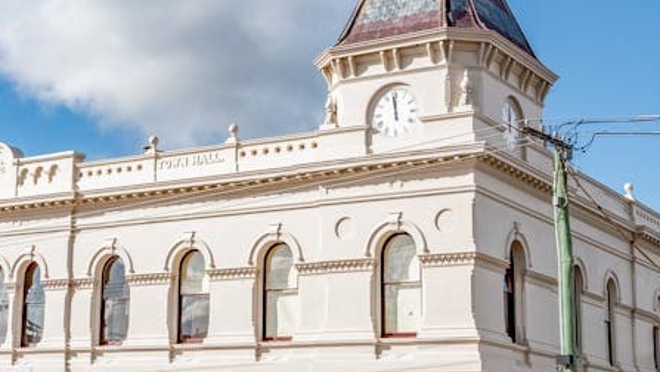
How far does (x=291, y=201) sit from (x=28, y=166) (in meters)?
8.91

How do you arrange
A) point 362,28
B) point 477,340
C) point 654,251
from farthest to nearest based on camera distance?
point 654,251
point 362,28
point 477,340

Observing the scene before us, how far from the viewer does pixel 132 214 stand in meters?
33.4

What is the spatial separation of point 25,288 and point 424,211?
12477mm

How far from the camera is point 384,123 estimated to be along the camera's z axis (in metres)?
31.5

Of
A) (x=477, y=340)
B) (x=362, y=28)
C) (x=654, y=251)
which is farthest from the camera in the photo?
(x=654, y=251)

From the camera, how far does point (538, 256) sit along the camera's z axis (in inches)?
1243

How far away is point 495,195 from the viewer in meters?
29.7

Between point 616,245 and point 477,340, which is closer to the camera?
point 477,340

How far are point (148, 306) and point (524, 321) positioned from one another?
9.70m

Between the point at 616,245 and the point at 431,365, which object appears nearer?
the point at 431,365

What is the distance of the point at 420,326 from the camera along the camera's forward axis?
28885 millimetres

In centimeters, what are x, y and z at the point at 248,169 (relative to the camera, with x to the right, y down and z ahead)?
(-208, -43, 3182)

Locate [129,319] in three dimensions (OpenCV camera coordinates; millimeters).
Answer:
(-5353, 3568, 32998)

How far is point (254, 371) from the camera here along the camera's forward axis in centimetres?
3063

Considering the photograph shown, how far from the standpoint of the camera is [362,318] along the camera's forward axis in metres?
29.5

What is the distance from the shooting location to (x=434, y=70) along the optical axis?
31.3m

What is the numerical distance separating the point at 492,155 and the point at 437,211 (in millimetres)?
1793

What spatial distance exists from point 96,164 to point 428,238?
1031 cm

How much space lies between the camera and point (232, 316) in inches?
1239

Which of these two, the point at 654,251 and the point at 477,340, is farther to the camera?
the point at 654,251

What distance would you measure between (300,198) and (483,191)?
4668mm

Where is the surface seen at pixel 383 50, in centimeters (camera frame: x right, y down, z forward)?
(133, -341, 3169)
